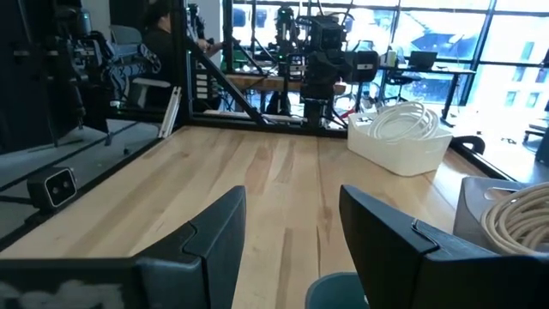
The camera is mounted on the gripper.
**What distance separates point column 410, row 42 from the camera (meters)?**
From the viewpoint of this photo, point column 410, row 42 is 3.65 m away.

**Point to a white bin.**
column 401, row 136

